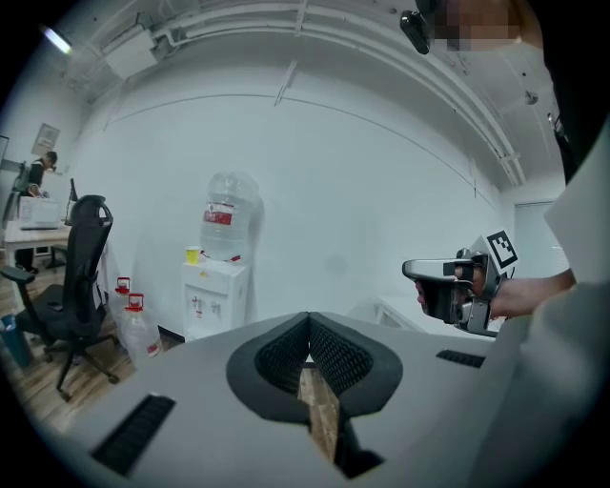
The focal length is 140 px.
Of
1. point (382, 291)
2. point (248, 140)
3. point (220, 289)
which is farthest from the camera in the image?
point (382, 291)

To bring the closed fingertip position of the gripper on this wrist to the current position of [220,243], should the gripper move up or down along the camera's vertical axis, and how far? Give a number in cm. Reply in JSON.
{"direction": "up", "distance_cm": 4.9}

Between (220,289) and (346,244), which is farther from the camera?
(346,244)

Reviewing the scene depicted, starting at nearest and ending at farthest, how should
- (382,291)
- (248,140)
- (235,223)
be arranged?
(235,223), (248,140), (382,291)

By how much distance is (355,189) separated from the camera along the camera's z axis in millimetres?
951

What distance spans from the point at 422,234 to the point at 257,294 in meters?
1.41

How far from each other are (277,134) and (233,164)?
1.225 feet

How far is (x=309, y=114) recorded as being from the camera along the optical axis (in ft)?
2.90

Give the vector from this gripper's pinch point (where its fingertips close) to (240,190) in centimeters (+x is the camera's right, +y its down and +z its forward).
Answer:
(-34.0, -32.4, 56.6)

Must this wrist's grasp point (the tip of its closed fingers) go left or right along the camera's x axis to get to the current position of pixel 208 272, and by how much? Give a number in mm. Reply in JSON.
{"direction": "left", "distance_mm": 466}

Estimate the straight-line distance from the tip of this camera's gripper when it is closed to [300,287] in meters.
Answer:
0.88

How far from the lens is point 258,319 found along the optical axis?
92.9 cm

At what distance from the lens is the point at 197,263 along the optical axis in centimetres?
61.1

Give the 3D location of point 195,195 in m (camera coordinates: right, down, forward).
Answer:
(-0.763, -0.327, 0.834)

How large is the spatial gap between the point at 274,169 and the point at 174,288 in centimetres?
115.8

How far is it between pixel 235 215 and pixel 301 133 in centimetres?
75.6

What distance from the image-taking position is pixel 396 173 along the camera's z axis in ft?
3.23

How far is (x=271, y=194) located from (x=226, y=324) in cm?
80.9

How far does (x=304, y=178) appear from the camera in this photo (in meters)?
0.91

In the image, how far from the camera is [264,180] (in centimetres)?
88.3

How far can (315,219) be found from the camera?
931mm

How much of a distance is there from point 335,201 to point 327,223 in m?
0.16

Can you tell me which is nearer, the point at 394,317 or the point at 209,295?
the point at 209,295

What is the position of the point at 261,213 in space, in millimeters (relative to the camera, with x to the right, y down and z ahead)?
(-282, -192, 894)

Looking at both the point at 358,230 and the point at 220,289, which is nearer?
the point at 220,289

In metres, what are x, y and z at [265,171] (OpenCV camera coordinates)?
(-0.266, -0.478, 0.880)

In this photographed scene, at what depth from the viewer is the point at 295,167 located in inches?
35.40
